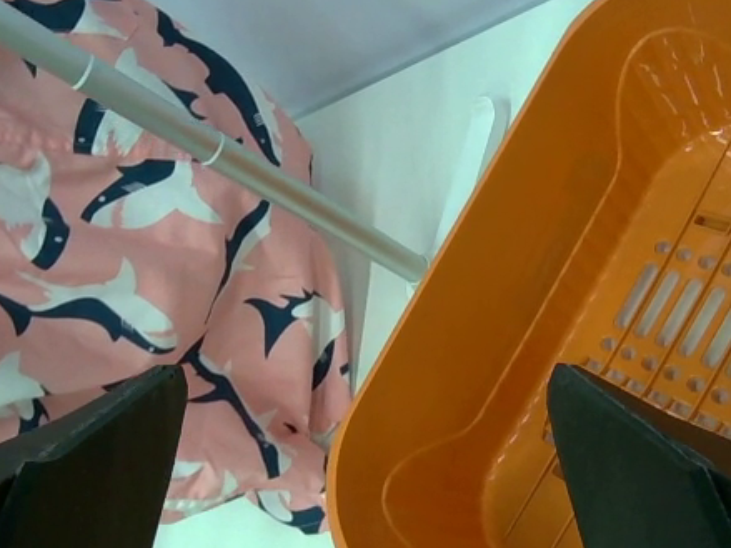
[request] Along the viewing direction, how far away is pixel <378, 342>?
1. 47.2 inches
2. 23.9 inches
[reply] 2. 23.9 inches
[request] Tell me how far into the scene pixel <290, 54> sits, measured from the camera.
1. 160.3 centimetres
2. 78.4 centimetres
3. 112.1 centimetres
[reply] 2. 78.4 centimetres
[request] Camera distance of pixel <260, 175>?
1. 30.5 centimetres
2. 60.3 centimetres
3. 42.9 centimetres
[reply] 3. 42.9 centimetres
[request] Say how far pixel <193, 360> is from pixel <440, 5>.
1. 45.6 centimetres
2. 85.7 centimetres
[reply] 1. 45.6 centimetres
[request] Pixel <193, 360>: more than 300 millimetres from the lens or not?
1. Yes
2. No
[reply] 1. Yes
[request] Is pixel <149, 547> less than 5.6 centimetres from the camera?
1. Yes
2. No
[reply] 2. No
